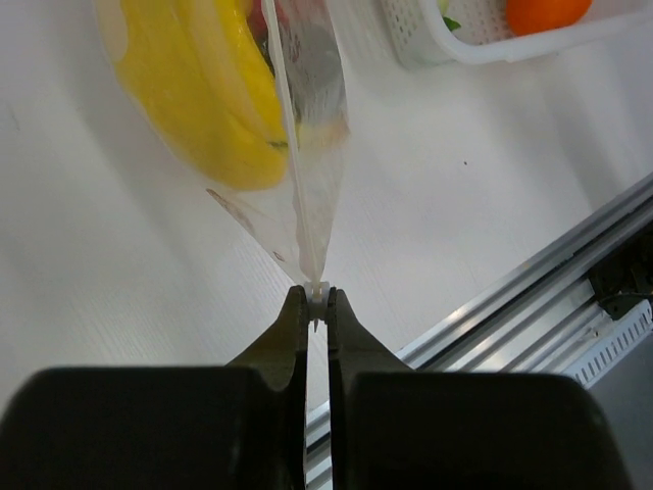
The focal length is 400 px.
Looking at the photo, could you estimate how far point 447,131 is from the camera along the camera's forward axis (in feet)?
1.324

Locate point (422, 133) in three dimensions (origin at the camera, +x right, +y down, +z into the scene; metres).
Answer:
(0.094, -0.115, 0.394)

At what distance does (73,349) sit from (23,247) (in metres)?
0.083

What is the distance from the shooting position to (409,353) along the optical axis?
1.252 feet

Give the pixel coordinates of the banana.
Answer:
(205, 93)

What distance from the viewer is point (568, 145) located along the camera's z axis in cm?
45.7

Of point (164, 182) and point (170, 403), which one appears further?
point (164, 182)

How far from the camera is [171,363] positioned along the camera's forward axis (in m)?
0.315

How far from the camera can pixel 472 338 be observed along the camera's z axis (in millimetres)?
407

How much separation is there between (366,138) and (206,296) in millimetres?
203

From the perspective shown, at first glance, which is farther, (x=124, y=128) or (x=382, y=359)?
(x=124, y=128)

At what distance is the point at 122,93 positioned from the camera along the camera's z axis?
310 mm

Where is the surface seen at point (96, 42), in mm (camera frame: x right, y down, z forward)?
(-180, -160, 305)

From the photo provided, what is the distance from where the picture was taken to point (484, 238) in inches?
16.31

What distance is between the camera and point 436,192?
15.62 inches

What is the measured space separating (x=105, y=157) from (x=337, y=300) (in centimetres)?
26.2

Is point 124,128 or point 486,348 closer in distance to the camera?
point 124,128

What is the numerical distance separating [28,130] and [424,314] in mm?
364
